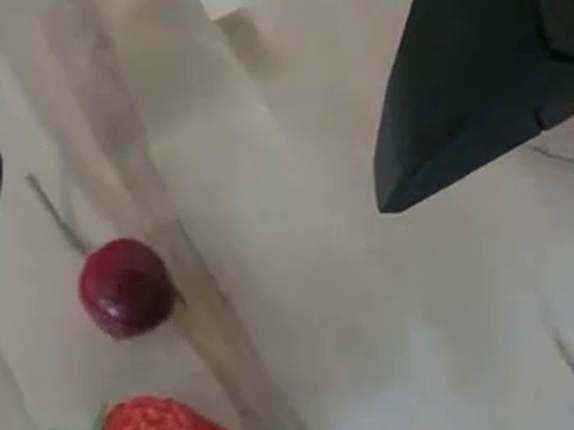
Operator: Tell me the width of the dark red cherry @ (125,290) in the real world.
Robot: To grasp the dark red cherry @ (125,290), the gripper must open about 2.0 centimeters.
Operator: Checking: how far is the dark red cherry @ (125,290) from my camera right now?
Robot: In this image, the depth of the dark red cherry @ (125,290) is roughly 13.7 centimeters.
